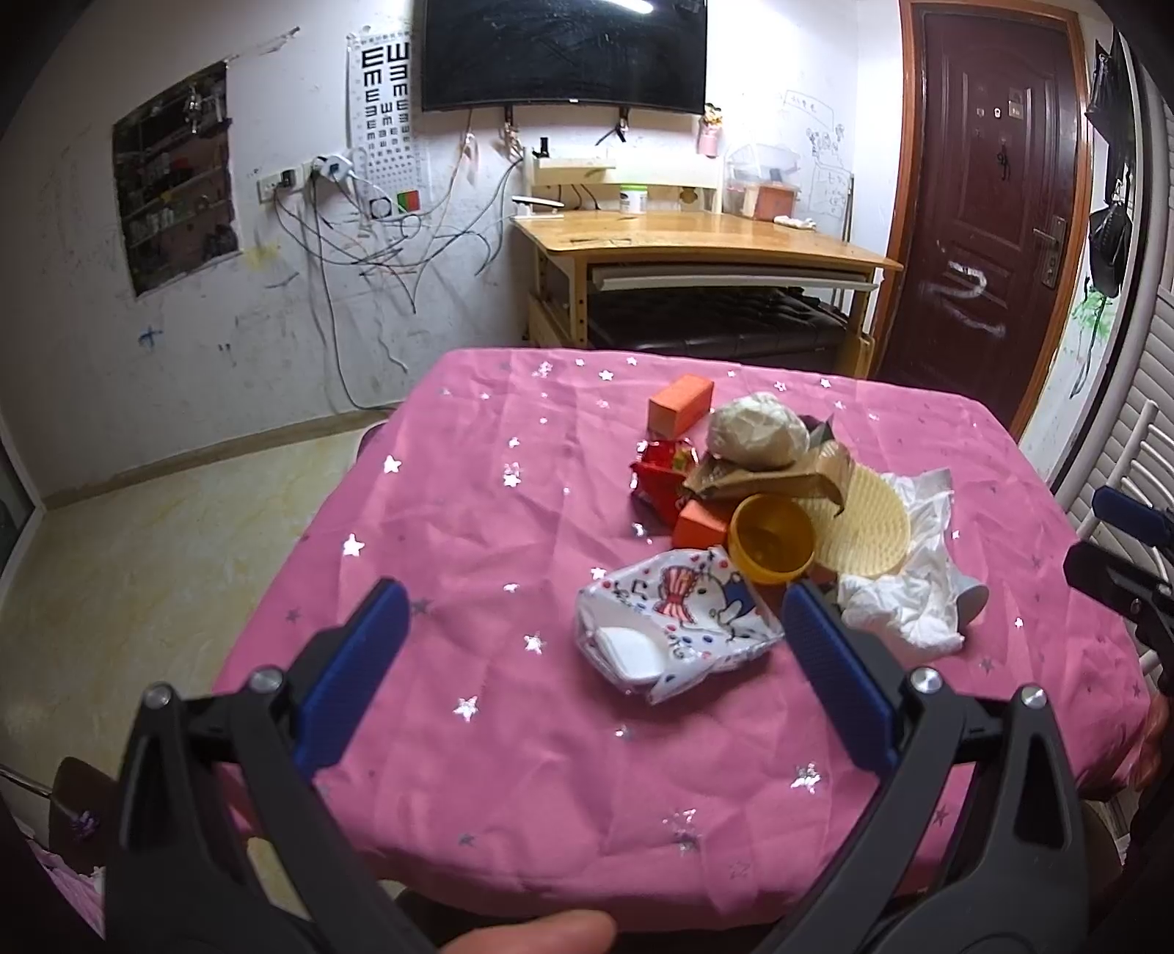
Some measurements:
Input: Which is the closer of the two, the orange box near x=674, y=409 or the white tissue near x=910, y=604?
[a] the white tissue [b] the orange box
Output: a
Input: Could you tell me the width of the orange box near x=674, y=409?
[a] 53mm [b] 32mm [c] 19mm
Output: b
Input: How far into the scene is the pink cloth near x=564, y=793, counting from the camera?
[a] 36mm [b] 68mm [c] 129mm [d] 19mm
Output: c
